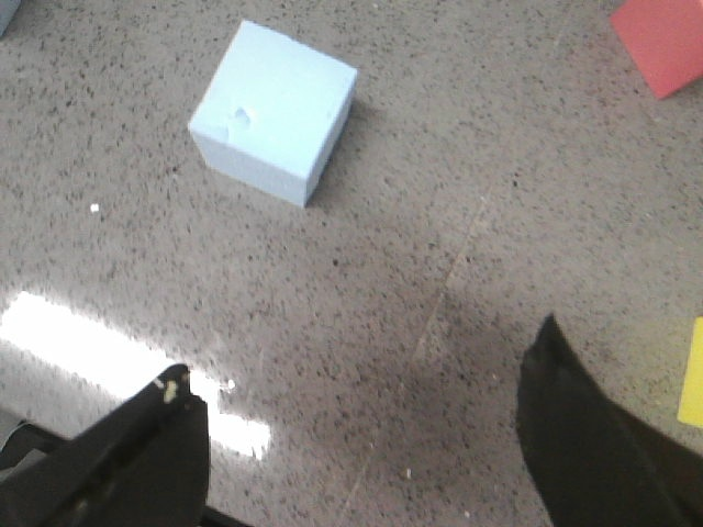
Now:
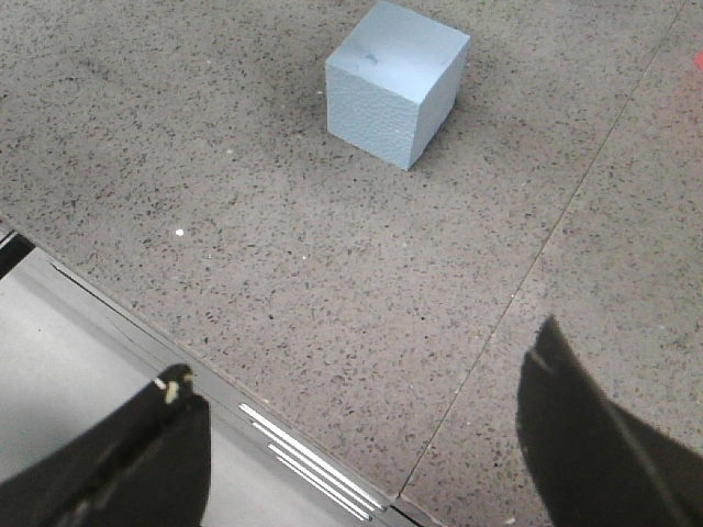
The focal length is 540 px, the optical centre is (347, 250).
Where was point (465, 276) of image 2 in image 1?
[372, 325]
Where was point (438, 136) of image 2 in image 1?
[334, 158]
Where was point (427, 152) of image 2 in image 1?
[324, 180]
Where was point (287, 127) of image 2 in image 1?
[158, 165]
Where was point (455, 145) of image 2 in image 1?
[353, 167]
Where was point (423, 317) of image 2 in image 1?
[334, 377]
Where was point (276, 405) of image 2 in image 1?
hidden
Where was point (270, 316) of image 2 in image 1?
hidden
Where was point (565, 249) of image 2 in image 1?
[467, 280]
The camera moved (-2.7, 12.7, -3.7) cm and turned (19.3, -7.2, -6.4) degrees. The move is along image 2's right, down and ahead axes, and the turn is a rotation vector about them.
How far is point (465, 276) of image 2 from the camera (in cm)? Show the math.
Match in image 1: (372, 325)
Lens distortion: small
Without the rotation = (372, 325) rotated by (-19.3, 7.2, 6.4) degrees = (427, 537)
Parallax in y = 537 - 276 = 261 px
Pixels from centre = 537 - 250 = 287 px
Depth = (focal length * move down - pixels from centre * move ahead) / parallax = (540 * 12.7 - 287 * (-3.7)) / 261 = (6858 - (-1061.9)) / 261 = 7919.9 / 261 = 30.3 cm
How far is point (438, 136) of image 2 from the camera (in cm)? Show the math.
Match in image 1: (334, 158)
Lens distortion: small
Without the rotation = (334, 158) rotated by (-19.3, 7.2, 6.4) degrees = (403, 344)
Parallax in y = 344 - 136 = 208 px
Pixels from centre = 344 - 250 = 94 px
Depth = (focal length * move down - pixels from centre * move ahead) / parallax = (540 * 12.7 - 94 * (-3.7)) / 208 = (6858 - (-347.8)) / 208 = 7205.8 / 208 = 34.6 cm
